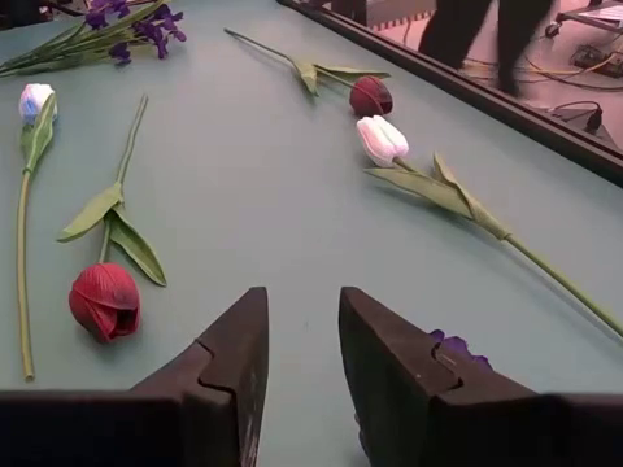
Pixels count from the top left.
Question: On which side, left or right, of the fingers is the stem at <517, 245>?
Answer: right

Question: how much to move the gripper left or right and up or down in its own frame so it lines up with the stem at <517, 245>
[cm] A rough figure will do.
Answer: right 15 cm, down 4 cm

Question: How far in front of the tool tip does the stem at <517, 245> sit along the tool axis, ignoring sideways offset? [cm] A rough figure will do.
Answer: 15 cm

